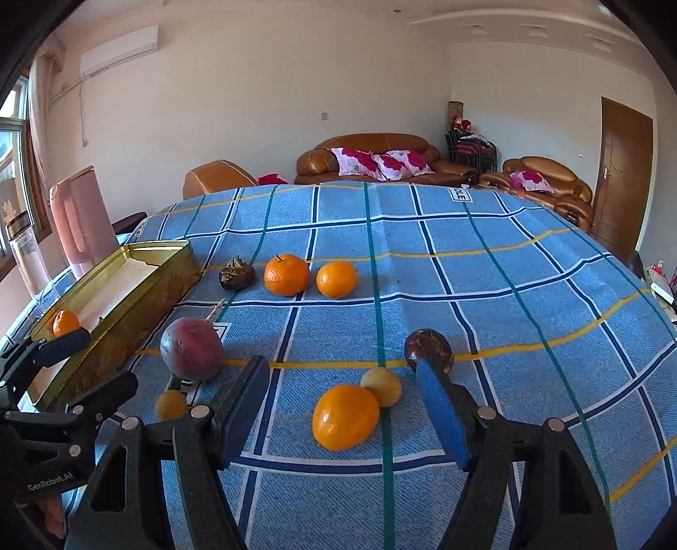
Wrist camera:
the dark round fruit at (428, 348) depth from viewpoint (mm)	162
the brown fruit at (236, 275) grasp width (mm)	41
spatial distance the big purple fruit at (193, 349) to the gold tin tray at (140, 292) (mm)	125
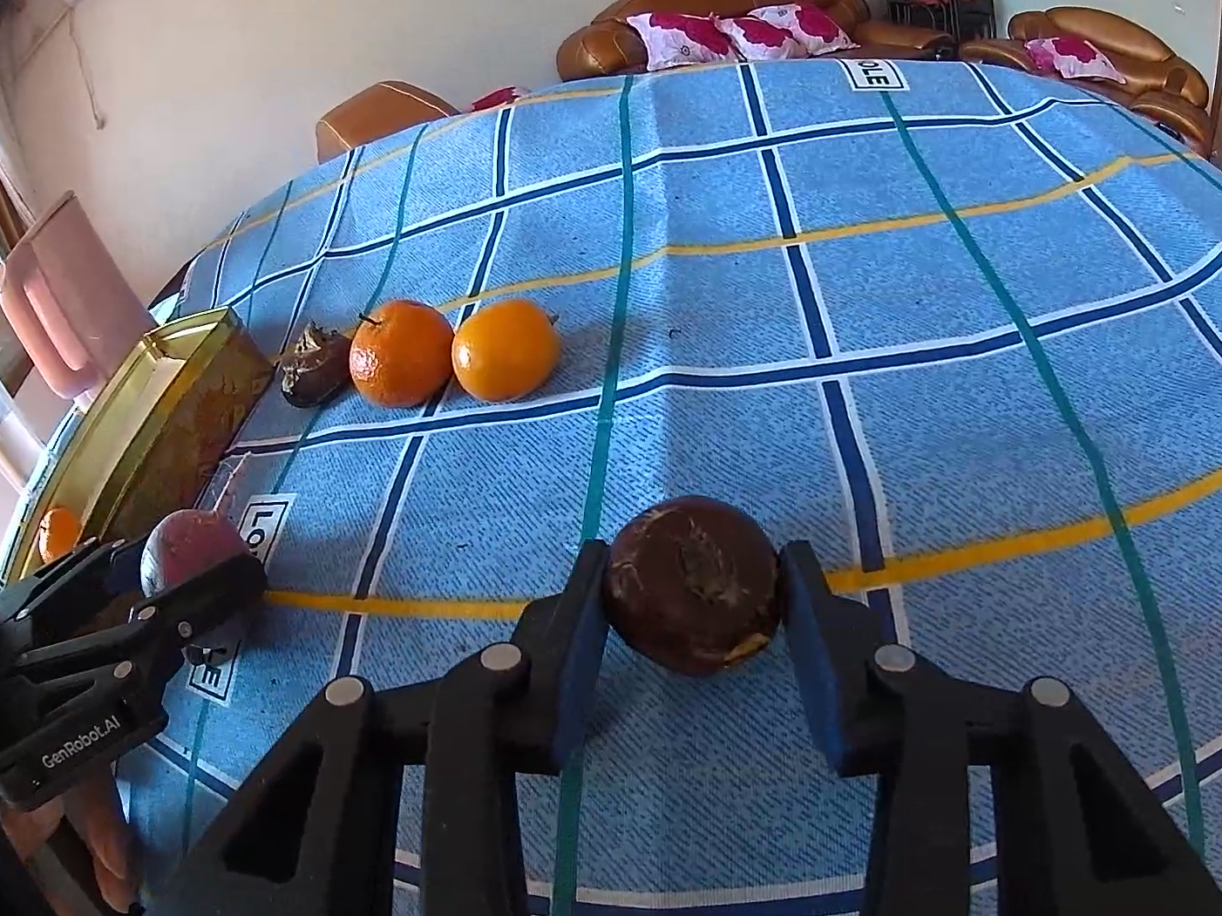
the blue checked cloth depth from viewpoint (mm)	173
the round brown fruit grasp width (mm)	35
spatial distance the round brown fruit at (690, 583) to the blue checked cloth at (947, 339) (mm)	131
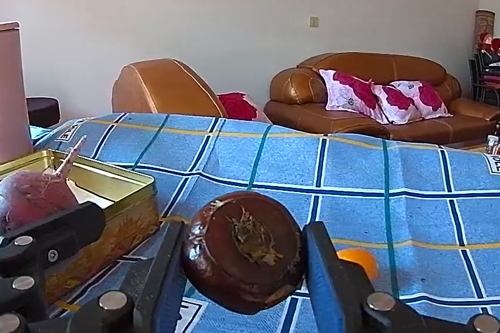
the dark brown round fruit depth from viewpoint (mm)	101
the dark brown round fruit grasp width (mm)	38
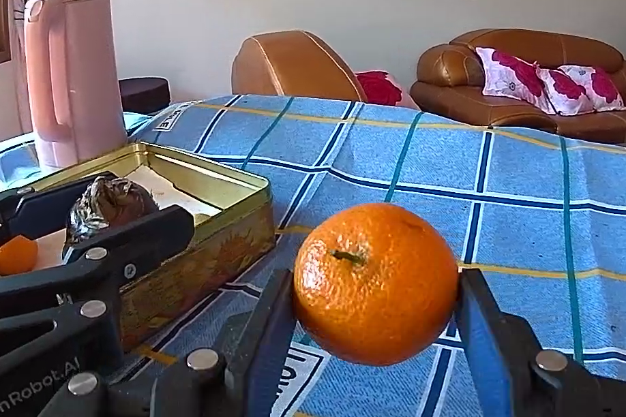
the blue checked cloth depth from viewpoint (mm)	291
the orange tangerine grasp width (mm)	43
